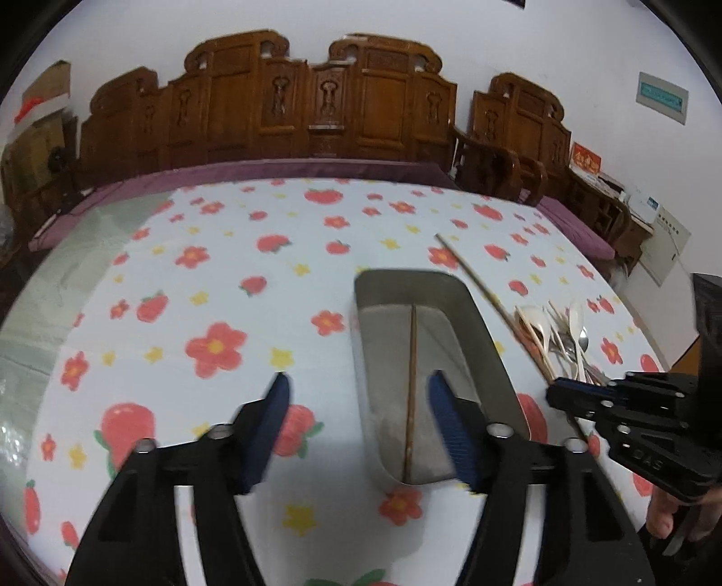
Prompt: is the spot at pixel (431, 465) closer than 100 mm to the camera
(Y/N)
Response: N.

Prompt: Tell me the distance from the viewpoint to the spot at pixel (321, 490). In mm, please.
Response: 177 mm.

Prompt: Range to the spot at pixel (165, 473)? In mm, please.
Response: 58 mm.

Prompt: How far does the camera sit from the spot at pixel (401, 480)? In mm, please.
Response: 188 mm.

